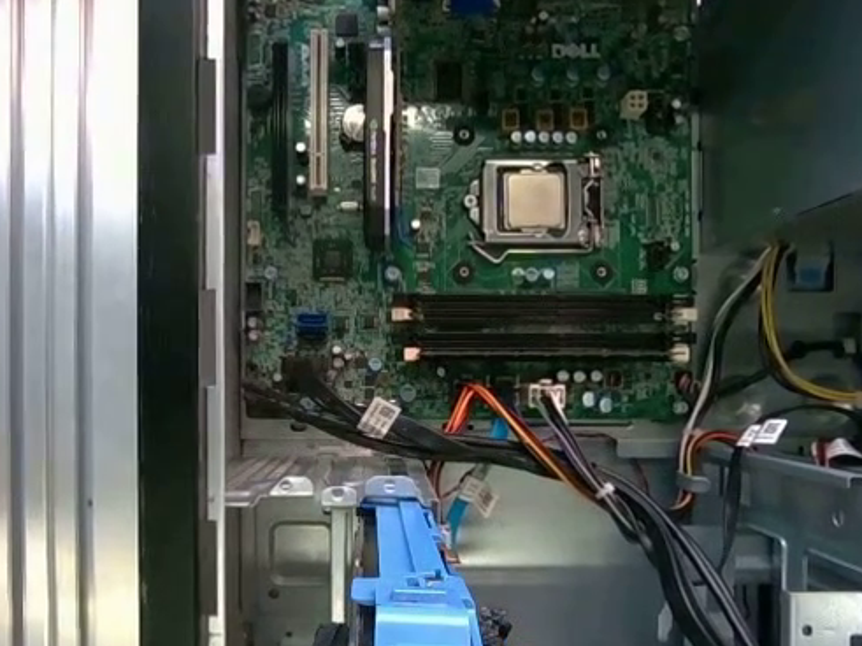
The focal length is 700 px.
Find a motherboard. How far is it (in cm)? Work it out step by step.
Pixel: (466, 178)
Edges: (246, 196), (690, 196)
Apparent span = 690 − 246 = 444 px
Real span ≈ 24.2 cm
Distance = focal length × real span / apparent span = 700 × 24.2 / 444 = 38.2 cm
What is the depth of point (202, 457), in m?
0.226
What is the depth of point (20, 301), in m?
0.399
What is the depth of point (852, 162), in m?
0.261
